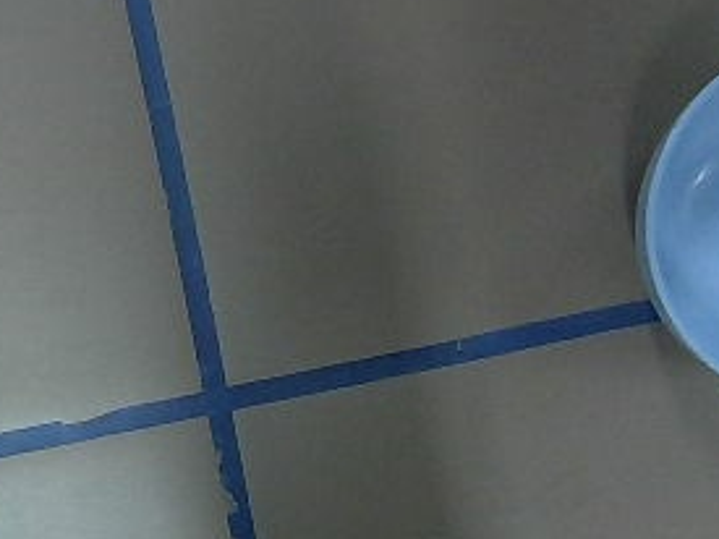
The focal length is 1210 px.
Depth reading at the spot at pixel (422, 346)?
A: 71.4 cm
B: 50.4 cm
B: 50.4 cm
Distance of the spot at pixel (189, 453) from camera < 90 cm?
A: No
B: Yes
B: Yes
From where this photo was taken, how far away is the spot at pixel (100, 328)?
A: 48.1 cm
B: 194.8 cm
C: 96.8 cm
A: 48.1 cm
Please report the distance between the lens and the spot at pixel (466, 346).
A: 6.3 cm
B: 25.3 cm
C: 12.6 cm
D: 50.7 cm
D: 50.7 cm
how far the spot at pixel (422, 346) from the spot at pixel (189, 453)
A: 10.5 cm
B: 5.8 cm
A: 10.5 cm
